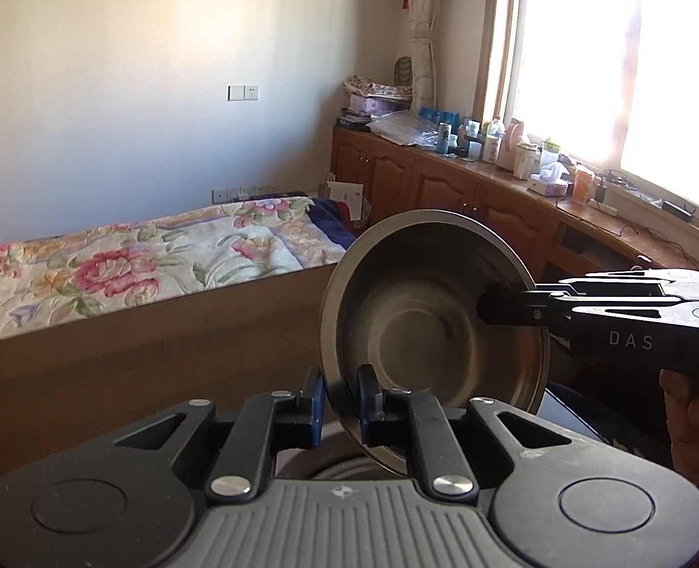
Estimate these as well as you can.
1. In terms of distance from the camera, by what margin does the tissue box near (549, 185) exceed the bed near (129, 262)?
0.209 m
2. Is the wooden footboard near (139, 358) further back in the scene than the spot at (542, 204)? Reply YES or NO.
NO
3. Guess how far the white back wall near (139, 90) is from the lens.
1.431 m
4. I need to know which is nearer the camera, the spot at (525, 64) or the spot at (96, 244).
the spot at (96, 244)
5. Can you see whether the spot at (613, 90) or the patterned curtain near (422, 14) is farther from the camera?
the patterned curtain near (422, 14)
